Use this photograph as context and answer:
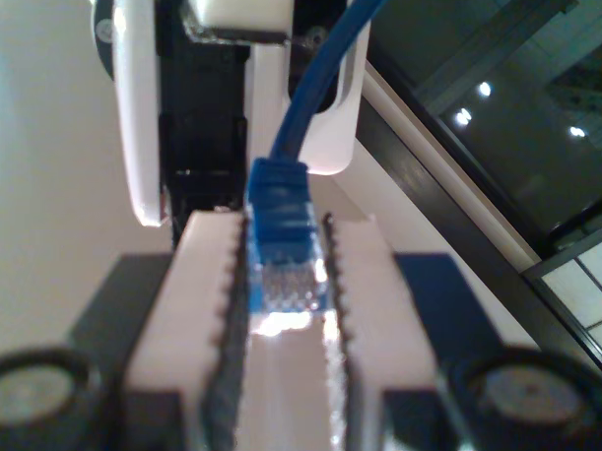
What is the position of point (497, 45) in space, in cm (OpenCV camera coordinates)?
(74.1, -67.9, 230.2)

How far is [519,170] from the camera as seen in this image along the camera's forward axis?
2.67m

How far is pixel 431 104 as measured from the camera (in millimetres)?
2445

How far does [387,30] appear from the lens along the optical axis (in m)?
2.33

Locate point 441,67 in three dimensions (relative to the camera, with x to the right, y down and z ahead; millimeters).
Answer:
(552, -619, 2379)

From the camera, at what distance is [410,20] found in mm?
2315

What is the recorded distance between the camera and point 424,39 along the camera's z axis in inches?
92.66

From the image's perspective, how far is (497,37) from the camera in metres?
2.29

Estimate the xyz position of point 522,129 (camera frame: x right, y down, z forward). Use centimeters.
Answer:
(93.9, -40.6, 257.5)

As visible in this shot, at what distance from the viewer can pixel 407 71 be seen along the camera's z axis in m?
2.42

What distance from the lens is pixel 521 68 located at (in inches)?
96.60

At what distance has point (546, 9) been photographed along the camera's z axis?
2206 mm
